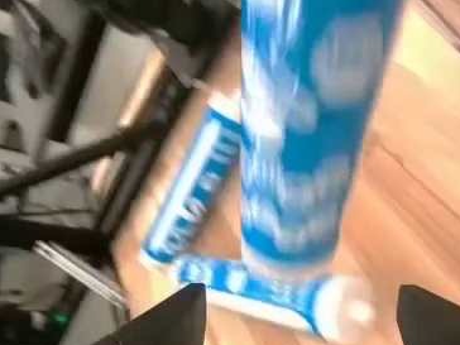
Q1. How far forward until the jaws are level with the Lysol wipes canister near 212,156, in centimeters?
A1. 33.3 cm

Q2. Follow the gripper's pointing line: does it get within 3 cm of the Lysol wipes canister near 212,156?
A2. no

